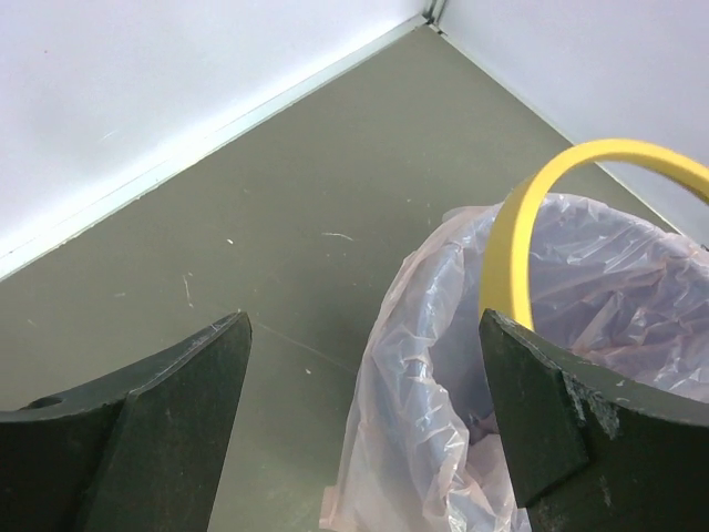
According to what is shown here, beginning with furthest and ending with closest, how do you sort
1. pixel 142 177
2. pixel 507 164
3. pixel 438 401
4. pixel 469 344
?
1. pixel 507 164
2. pixel 142 177
3. pixel 469 344
4. pixel 438 401

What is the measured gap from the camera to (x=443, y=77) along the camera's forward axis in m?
0.74

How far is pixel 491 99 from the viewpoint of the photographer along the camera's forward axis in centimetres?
73.9

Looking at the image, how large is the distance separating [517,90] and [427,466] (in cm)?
74.2

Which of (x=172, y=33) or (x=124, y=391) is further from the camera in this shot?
(x=172, y=33)

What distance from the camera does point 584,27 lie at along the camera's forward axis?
674 millimetres

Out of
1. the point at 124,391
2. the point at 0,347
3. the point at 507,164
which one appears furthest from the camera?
the point at 507,164

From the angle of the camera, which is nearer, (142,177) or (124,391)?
(124,391)

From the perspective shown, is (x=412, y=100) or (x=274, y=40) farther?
(x=412, y=100)

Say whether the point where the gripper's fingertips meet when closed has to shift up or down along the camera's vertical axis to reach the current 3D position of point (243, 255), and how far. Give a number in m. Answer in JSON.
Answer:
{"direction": "up", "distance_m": 0.033}

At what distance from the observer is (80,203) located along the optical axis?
20.10 inches

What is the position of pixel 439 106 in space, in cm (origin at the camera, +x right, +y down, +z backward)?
(12.9, -26.1, -70.5)

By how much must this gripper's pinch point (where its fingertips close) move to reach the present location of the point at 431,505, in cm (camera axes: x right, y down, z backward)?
(3.4, 9.8, -6.0)

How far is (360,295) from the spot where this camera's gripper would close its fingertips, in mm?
395

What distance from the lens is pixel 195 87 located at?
52.3 centimetres

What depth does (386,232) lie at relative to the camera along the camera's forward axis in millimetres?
588

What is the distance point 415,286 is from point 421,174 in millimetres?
416

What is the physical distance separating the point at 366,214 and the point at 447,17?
19.39 inches

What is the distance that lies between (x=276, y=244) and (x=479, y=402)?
0.30 meters

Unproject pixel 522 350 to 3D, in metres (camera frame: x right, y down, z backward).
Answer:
(0.041, 0.021, -0.109)

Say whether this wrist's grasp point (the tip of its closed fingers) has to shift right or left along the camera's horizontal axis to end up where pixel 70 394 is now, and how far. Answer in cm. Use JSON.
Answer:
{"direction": "left", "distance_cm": 5.7}

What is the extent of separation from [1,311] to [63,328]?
0.212 ft

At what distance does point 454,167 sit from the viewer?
2.164 ft

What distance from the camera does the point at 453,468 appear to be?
209mm

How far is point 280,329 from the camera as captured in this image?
0.51m

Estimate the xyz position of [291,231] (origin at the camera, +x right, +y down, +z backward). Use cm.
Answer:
(-8.8, -4.6, -56.0)

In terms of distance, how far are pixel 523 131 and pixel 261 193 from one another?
1.477 feet
